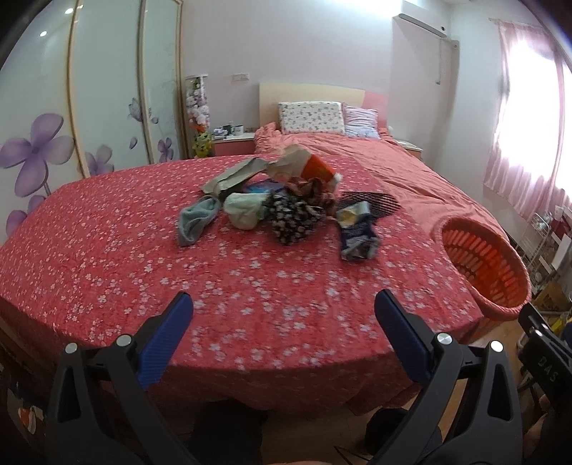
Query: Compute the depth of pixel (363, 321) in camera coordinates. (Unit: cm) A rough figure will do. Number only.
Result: 20
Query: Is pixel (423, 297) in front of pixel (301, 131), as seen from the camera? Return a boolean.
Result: True
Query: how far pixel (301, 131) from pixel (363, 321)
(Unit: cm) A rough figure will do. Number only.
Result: 206
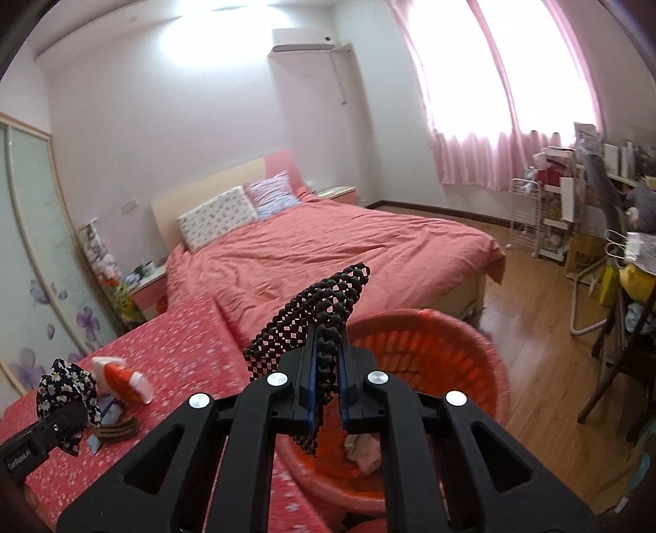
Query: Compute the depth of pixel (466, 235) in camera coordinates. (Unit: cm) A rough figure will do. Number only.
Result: 98
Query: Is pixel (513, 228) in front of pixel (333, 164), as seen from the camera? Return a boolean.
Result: True
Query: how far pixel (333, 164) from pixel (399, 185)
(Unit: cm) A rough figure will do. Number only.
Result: 82
